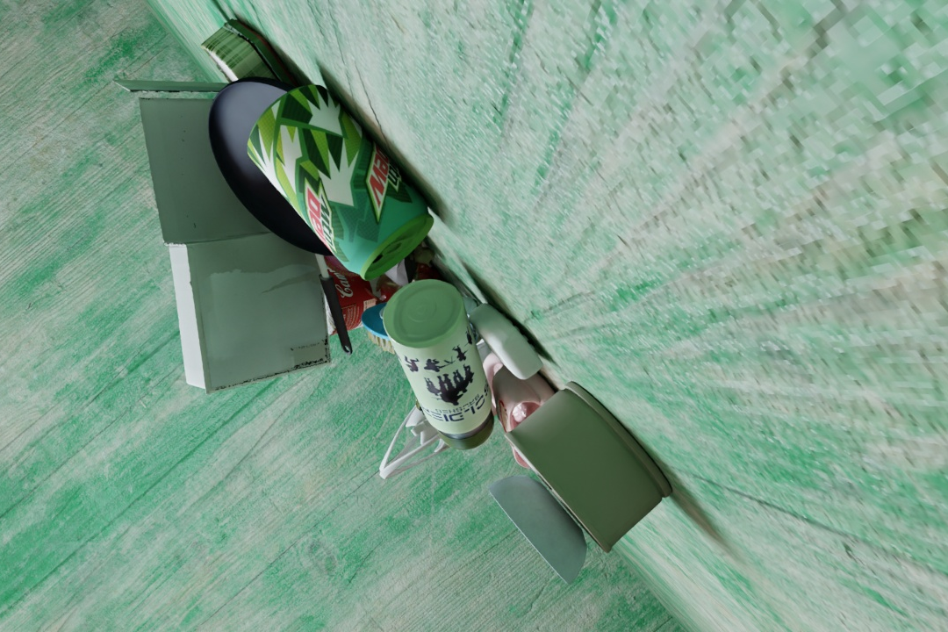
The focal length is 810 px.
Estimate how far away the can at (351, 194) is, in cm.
63.9
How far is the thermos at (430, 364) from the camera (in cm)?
81.3
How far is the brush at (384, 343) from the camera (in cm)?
87.6
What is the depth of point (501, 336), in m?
0.729
